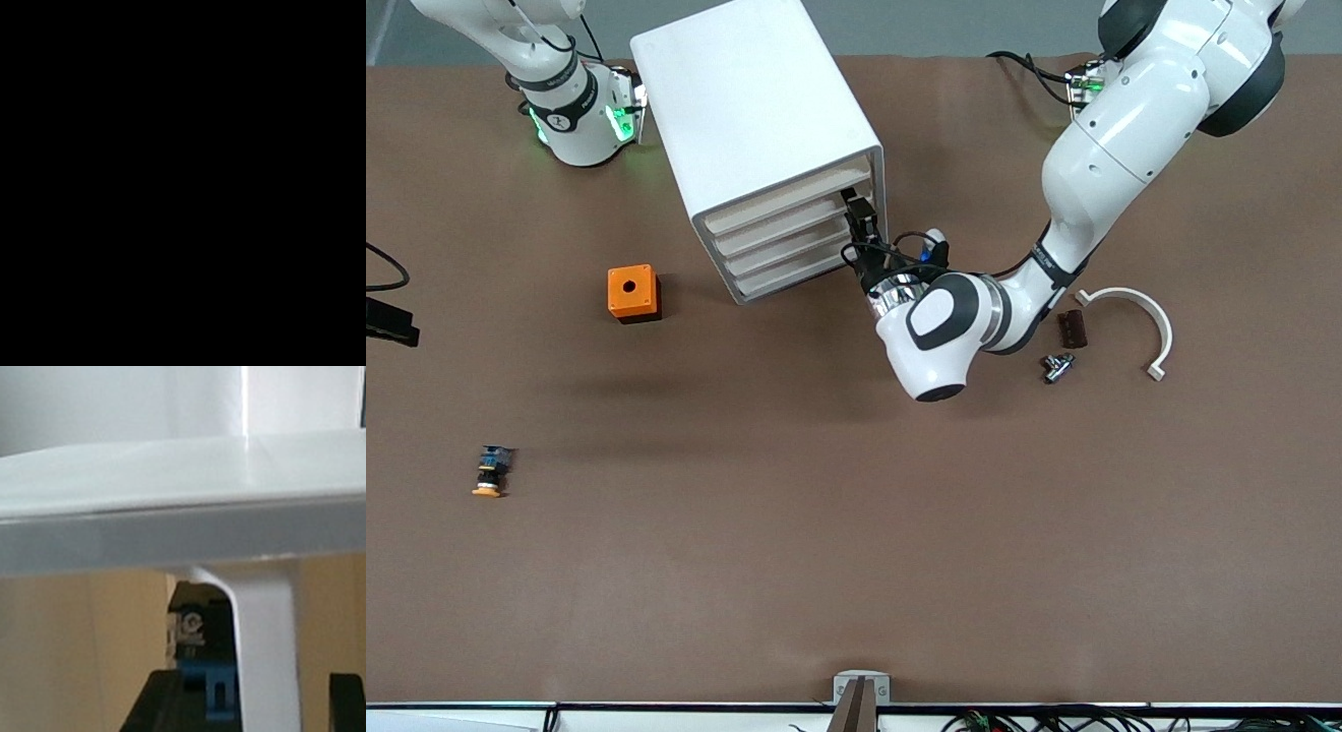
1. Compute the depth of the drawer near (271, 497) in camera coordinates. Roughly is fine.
Approximately 125 mm.
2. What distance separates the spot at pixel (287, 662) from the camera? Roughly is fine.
Approximately 138 mm.
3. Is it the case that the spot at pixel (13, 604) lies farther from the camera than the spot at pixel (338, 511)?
Yes.
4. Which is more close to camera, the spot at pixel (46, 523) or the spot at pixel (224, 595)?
The spot at pixel (46, 523).
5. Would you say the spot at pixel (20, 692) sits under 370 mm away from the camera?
Yes.
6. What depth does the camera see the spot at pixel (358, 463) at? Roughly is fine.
Approximately 171 mm.
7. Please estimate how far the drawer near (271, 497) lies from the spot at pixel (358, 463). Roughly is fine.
Approximately 56 mm.
